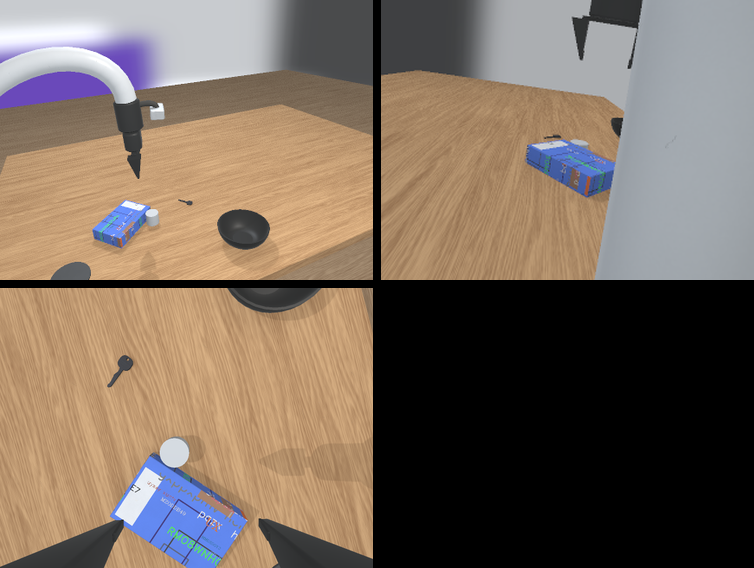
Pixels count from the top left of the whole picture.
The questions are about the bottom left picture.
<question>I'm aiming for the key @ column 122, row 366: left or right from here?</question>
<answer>left</answer>
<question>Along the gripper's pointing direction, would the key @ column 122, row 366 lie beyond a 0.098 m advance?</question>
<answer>yes</answer>
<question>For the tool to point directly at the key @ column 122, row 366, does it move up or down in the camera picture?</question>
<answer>up</answer>
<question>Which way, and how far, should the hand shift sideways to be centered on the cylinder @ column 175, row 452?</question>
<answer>0.019 m left</answer>
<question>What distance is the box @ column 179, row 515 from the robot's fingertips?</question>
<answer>0.171 m</answer>
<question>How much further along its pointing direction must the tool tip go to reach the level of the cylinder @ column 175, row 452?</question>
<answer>0.162 m</answer>
